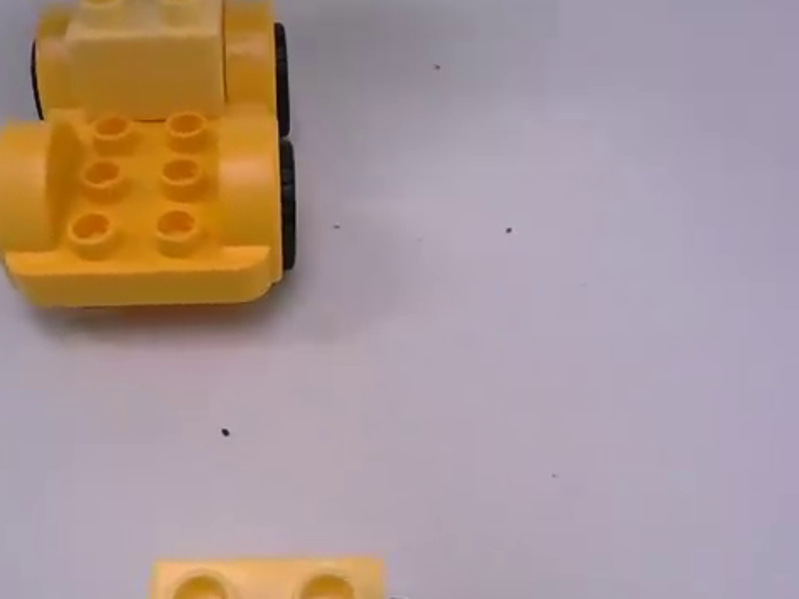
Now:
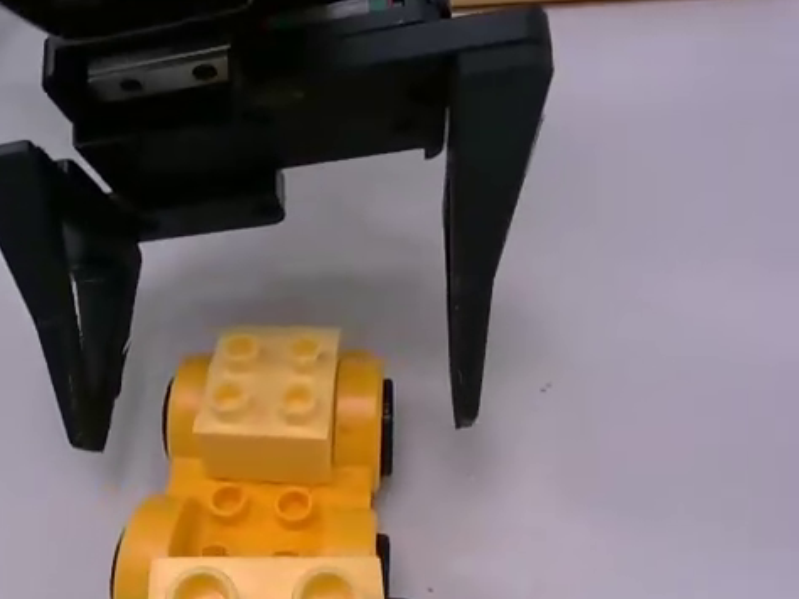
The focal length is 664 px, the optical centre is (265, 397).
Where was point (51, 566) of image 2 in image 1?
out of view
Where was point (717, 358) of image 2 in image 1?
[594, 38]
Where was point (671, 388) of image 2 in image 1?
[554, 63]
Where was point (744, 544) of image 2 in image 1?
[626, 172]
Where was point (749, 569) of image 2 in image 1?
[632, 190]
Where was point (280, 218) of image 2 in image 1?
out of view
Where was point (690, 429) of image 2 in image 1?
[573, 92]
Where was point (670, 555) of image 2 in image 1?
[561, 186]
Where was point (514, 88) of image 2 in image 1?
moved
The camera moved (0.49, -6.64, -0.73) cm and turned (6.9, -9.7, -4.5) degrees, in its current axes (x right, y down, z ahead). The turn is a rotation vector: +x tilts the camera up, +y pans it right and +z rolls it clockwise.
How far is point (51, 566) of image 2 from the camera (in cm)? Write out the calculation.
Match in image 1: out of view, so can't triangulate
Estimated depth ≈ 18.2 cm
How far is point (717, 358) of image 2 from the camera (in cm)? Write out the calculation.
Match in image 1: (594, 38)
Lens distortion: small
With the camera's turn undone = (594, 38) rotated by (-6.9, 9.7, 4.5) degrees = (751, 136)
Disparity in y = 136 - 358 = -222 px
Pixels from centre = 136 - 397 = -261 px
Depth = (focal length · move down - pixels from centre · move ahead) / disparity = (664 · (-6.64) - (-261) · (-0.73)) / (-222) = (-4408.96 - 190.53) / (-222) = -4599.49 / (-222) = 20.7 cm
